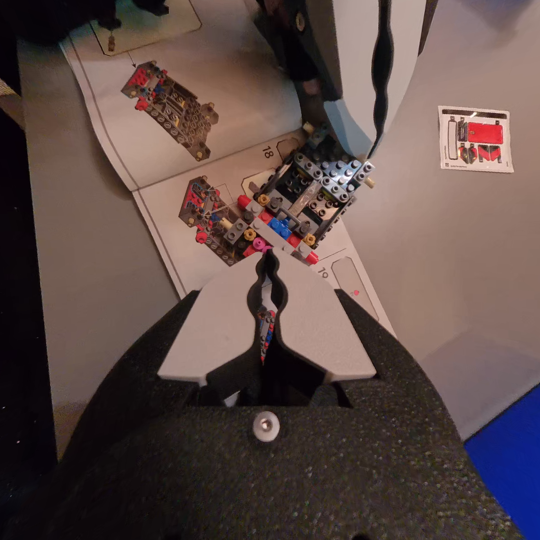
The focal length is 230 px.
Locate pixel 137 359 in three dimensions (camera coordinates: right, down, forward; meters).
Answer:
(-0.040, 0.027, 0.068)

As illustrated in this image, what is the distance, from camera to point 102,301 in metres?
0.147

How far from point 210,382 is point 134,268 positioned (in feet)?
0.388

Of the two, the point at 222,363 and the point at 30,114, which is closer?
the point at 222,363

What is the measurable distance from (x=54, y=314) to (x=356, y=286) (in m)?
0.202

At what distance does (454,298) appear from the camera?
0.179 meters

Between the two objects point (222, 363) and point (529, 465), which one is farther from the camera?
point (529, 465)

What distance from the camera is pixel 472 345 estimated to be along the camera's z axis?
0.586 feet

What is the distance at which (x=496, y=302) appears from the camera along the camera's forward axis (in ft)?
0.600

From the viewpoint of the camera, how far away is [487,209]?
0.612 feet

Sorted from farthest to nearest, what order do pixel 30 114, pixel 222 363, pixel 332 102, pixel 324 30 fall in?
pixel 30 114 → pixel 332 102 → pixel 324 30 → pixel 222 363

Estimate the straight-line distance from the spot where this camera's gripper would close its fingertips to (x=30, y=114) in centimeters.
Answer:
18.0

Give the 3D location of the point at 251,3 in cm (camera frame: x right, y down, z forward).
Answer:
(-1.3, -19.8, 16.8)

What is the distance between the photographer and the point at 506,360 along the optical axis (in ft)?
0.596

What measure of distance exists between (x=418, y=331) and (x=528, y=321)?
100 millimetres

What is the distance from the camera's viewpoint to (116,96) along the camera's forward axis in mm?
142

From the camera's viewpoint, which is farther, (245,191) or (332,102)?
(245,191)

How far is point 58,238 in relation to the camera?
0.478ft

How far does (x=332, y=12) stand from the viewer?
100 mm

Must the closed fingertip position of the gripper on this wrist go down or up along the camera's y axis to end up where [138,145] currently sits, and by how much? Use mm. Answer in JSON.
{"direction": "up", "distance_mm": 66}

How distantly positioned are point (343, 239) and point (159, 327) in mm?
137

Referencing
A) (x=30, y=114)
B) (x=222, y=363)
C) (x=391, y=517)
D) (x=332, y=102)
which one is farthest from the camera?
(x=30, y=114)

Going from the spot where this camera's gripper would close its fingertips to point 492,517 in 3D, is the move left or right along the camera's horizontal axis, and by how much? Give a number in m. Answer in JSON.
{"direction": "right", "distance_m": 0.041}

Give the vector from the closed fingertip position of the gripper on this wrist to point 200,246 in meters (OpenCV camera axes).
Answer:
(-0.046, -0.006, 0.011)

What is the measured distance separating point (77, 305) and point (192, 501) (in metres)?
0.153

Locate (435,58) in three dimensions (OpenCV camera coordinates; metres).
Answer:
(0.137, -0.175, 0.187)

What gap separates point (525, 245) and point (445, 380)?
13.2cm
